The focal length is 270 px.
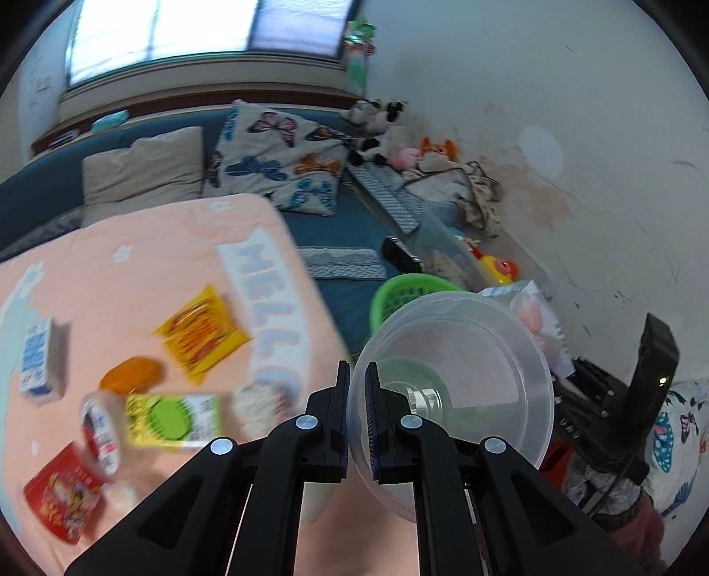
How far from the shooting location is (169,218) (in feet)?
1.363

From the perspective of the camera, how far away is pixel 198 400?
208mm

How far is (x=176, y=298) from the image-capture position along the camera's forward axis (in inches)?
12.58

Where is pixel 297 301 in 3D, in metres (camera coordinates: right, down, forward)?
(-0.078, 0.000, 0.372)

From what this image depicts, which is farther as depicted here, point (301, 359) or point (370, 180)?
point (370, 180)

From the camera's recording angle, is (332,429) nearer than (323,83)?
Yes

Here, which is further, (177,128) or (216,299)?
(177,128)

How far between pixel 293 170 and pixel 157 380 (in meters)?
1.012

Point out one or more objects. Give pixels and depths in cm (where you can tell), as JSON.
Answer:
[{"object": "basket", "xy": [399, 294], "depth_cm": 42.4}, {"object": "pink table", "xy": [146, 274], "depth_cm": 32.7}, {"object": "clear plastic cup", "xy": [456, 399]}, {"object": "green-and-yellow carton", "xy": [173, 418], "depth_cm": 18.9}, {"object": "yellow snack packet", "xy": [201, 332], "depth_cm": 27.0}, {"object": "white-and-blue carton", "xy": [37, 359]}]

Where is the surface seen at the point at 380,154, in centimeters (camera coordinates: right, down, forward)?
(12.1, -65.3, 109.1)

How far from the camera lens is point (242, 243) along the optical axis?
421mm

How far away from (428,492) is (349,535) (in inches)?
9.29

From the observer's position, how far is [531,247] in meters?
0.787

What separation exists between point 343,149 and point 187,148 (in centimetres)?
70.1

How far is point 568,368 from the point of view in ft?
0.634

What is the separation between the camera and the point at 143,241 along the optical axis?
36.6 centimetres

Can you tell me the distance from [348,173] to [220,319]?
1.169m

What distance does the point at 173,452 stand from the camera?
7.86 inches
